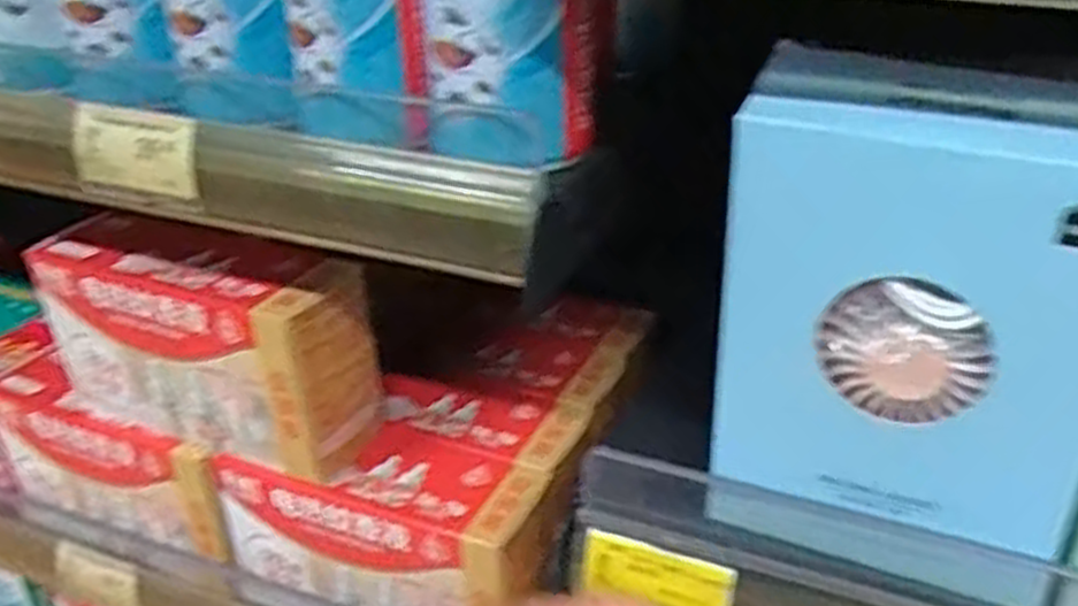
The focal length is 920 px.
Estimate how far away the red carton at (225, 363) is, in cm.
51.3
